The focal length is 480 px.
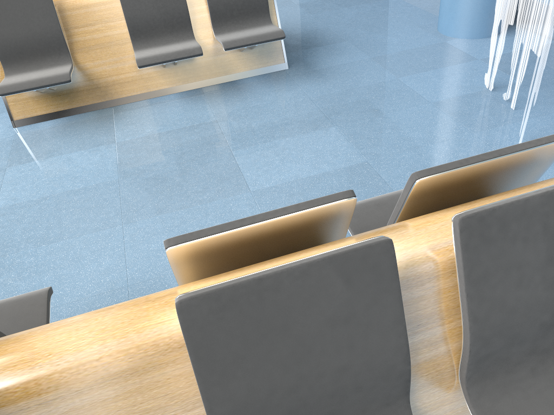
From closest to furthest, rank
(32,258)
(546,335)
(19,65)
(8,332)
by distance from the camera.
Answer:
(546,335) < (8,332) < (32,258) < (19,65)

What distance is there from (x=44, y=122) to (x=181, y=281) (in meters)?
3.09

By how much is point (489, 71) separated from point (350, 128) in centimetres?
115

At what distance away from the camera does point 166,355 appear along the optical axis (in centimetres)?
107

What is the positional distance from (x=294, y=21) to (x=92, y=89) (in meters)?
2.40

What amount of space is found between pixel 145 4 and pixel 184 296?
333 centimetres

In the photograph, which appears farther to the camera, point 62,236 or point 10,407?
point 62,236

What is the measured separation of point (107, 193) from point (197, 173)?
557 mm

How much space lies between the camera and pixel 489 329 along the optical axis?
118 centimetres

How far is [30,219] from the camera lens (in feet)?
9.11

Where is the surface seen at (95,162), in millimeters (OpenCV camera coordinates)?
(-1219, -303, 3221)

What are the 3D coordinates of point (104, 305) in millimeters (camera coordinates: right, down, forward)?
(-791, 447, 2195)

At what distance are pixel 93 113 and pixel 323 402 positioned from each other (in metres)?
3.35

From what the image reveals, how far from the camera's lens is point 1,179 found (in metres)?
3.17

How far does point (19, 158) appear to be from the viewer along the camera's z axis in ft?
11.1

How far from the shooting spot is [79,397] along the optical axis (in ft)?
3.41

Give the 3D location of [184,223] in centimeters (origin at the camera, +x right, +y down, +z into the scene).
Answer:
(-50, 9, 261)

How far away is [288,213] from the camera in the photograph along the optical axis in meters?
1.17

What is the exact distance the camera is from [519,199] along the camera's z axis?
1.12 m

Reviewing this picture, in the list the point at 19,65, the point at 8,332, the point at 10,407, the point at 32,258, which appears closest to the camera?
the point at 10,407

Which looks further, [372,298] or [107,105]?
[107,105]

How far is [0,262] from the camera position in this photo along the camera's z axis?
250cm

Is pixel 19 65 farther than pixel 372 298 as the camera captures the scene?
Yes
